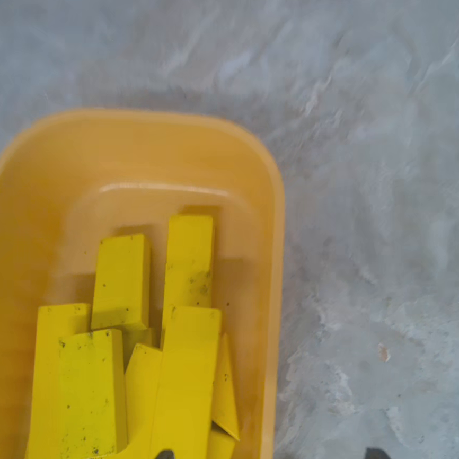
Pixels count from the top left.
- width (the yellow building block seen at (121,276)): 3.5 cm
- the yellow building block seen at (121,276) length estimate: 5.7 cm
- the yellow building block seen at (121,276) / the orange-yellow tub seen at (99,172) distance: 7.5 cm
